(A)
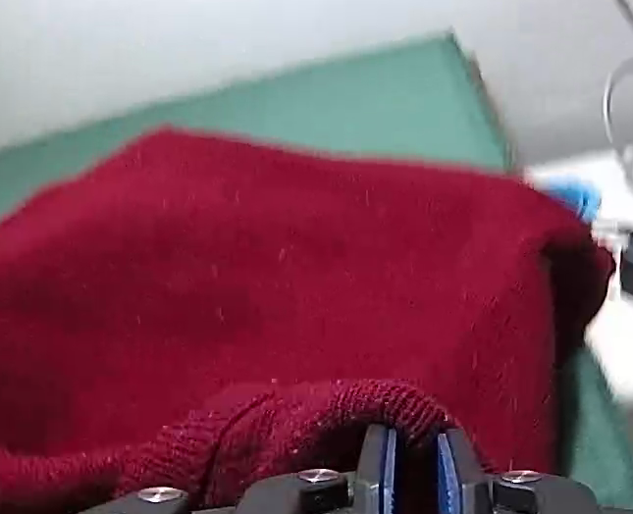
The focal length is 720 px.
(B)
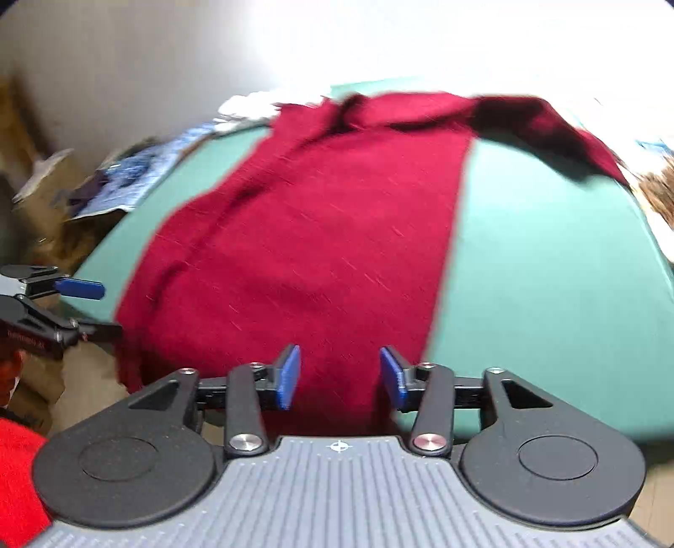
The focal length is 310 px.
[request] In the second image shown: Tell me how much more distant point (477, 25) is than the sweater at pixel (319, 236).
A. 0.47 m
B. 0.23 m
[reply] B.
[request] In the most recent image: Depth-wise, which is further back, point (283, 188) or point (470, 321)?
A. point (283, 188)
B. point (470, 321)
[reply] A.
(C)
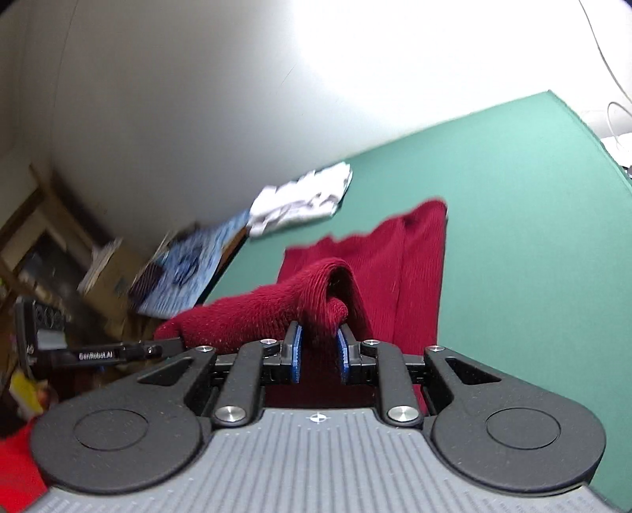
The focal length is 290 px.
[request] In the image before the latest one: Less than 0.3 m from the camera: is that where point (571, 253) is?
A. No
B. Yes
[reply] B.
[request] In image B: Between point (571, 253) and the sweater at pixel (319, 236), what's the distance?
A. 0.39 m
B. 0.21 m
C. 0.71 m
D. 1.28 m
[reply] B.
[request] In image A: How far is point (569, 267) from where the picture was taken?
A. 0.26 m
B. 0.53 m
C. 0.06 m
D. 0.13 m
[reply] A.
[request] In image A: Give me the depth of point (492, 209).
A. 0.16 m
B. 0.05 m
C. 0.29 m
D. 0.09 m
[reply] C.
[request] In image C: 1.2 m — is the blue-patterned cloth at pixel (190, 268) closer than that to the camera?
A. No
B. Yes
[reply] B.
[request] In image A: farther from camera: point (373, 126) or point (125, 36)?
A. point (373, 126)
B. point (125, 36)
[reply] B.
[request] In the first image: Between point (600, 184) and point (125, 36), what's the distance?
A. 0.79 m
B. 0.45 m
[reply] B.
